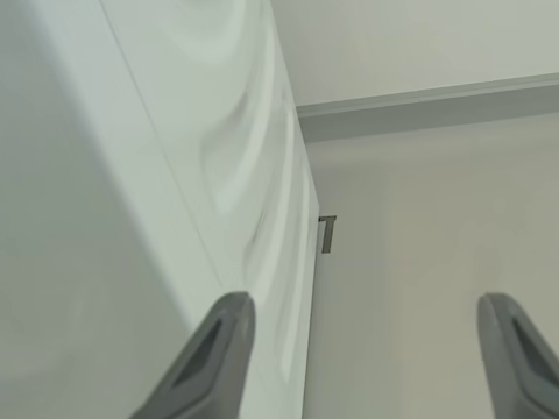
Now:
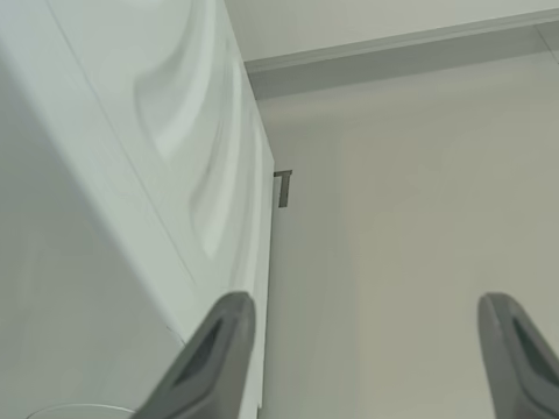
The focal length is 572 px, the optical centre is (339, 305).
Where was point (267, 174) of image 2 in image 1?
[312, 218]
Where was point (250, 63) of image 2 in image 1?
[302, 108]
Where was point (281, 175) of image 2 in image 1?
[325, 220]
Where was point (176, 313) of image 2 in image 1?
hidden
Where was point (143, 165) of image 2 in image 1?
[204, 221]
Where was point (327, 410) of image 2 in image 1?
out of view
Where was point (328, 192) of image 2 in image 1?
[373, 240]
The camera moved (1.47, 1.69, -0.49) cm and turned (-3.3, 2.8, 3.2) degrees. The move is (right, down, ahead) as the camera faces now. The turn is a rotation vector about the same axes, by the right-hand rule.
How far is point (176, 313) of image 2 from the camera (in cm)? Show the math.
Same point in image 1: hidden, so can't triangulate
Depth by eye ≈ 32.8 cm
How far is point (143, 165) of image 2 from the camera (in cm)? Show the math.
Same point in image 1: (204, 221)
Lens distortion: small
With the camera's turn undone = (204, 221) rotated by (3.3, -2.8, -3.2) degrees = (167, 194)
Parallax in y = 194 − 165 = 29 px
Pixels from centre = 194 − 305 = -111 px
Depth = (focal length × move down − pixels from centre × move ahead) ÷ parallax = (572 × 1.69 − (-111) × (-0.49)) ÷ 29 = (966.68 − 54.39) ÷ 29 = 912.29 ÷ 29 = 31.5 cm
